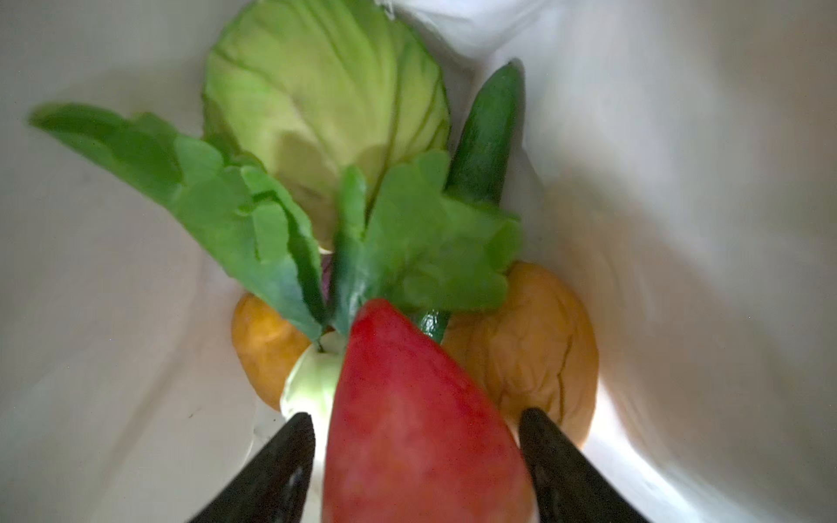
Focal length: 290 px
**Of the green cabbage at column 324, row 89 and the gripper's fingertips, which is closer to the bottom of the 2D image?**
the gripper's fingertips

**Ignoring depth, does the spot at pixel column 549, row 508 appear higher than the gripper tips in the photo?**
no

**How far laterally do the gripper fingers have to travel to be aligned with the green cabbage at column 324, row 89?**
left 2.6 centimetres

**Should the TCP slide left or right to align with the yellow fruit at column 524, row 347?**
right

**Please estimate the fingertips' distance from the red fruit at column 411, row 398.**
2.8 centimetres

